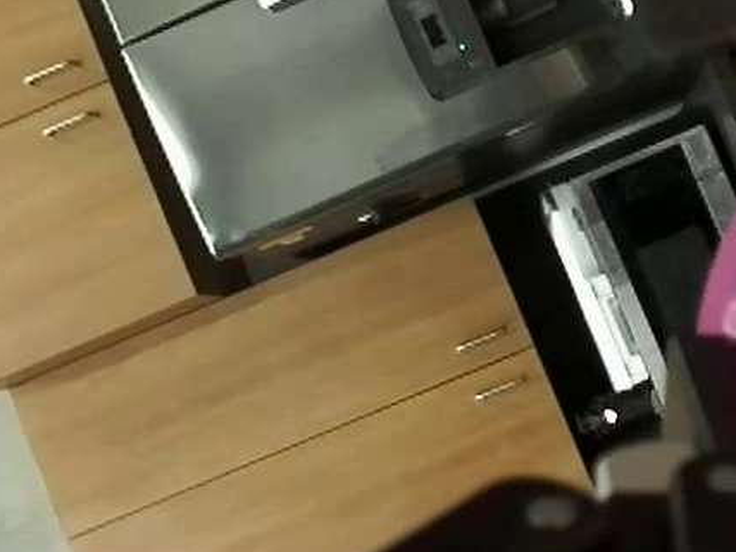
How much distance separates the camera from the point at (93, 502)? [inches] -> 101.7 in
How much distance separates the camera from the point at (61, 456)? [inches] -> 102.2 in
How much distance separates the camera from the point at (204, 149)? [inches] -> 90.2 in
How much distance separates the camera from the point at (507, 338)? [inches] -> 97.2 in
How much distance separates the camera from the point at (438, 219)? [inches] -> 99.2 in
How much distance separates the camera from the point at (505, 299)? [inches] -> 98.2 in
